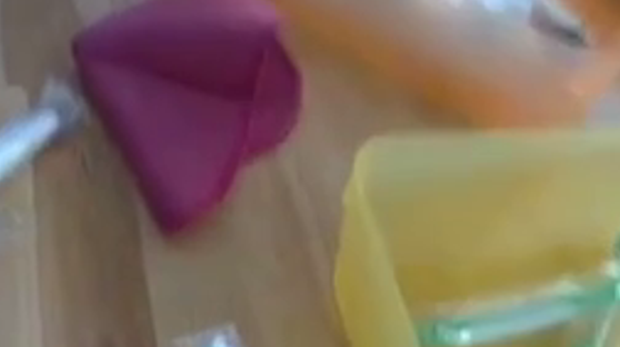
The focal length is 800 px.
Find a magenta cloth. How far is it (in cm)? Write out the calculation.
Pixel: (188, 72)
Endpoints: (116, 139), (284, 46)
Apparent size = √((284 - 116)² + (139 - 46)²) = 192 px
True size ≈ 9.3 cm
Depth = focal length · true size / apparent size = 800 · 9.3 / 192 = 38.8 cm
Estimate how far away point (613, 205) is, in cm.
34.6
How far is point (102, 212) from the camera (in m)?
0.343
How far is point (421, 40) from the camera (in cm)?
39.1
